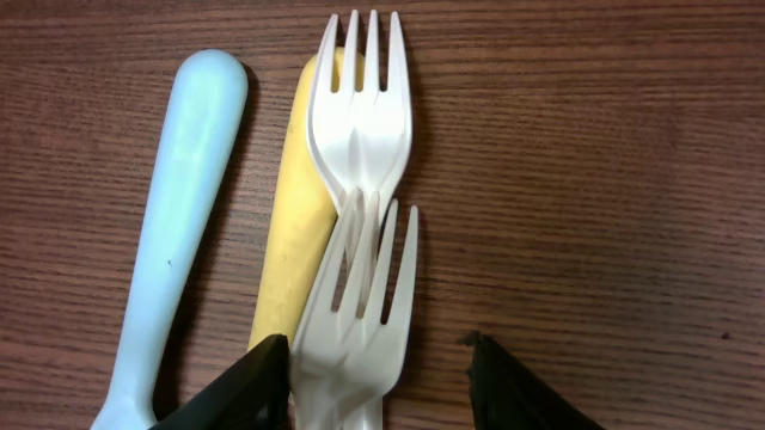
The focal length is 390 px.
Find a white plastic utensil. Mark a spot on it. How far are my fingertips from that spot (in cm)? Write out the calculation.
Where the fingertips would meet: at (378, 353), depth: about 9.5 cm
White plastic utensil: at (349, 348), depth: about 10.2 cm
Ahead = object depth - fingertip depth = 10.2 - 9.5 = 0.7 cm
Right of the fingertips: about -0.8 cm
Down from the fingertips: about 0.1 cm
Straight-line distance = sqrt(ahead^2 + right^2 + down^2) = sqrt(0.7^2 + (-0.8)^2 + 0.1^2) = 1.1 cm
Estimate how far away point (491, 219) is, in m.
0.112
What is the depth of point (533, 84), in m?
0.113
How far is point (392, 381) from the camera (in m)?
0.107
